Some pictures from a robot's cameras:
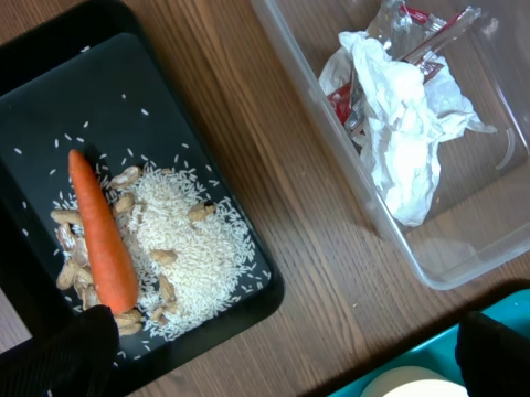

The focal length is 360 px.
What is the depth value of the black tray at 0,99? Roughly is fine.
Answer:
Approximately 11 inches
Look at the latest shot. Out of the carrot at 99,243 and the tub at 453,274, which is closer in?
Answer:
The tub
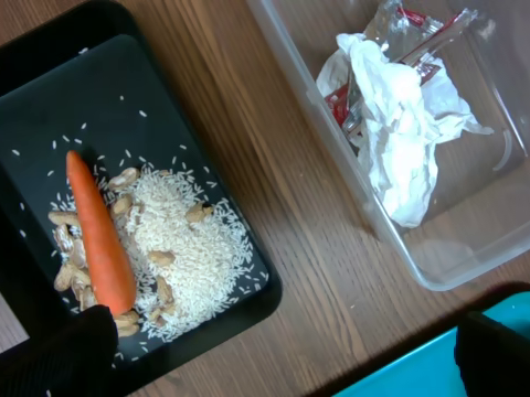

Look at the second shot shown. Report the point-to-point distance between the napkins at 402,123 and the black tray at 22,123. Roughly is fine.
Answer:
Approximately 12 inches
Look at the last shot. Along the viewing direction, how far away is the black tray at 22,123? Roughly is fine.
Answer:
Approximately 12 inches
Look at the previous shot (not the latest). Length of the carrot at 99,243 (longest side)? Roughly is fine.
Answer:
Approximately 5 inches
